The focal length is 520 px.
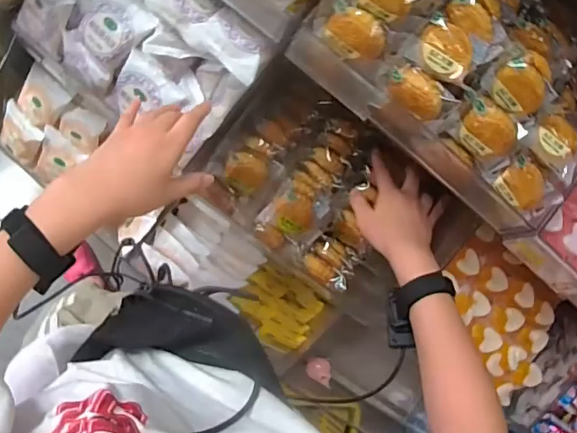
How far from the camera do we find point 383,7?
16.03 inches

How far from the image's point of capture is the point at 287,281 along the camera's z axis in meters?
0.861

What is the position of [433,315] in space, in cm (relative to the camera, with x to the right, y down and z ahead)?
(13.9, 9.8, 48.3)

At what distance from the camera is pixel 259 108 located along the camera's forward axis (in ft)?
2.016

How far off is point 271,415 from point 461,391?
0.544 feet

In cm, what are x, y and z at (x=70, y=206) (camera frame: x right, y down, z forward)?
(-16.7, -0.4, 37.5)

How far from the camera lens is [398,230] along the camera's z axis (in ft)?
1.852

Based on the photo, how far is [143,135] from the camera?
438mm

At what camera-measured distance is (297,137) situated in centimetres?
64.5

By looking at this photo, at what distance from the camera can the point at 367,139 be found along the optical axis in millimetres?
663

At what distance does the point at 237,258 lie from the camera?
83.8cm

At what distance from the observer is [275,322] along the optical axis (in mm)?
810

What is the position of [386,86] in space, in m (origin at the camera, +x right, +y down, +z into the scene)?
(0.088, -0.115, 0.447)
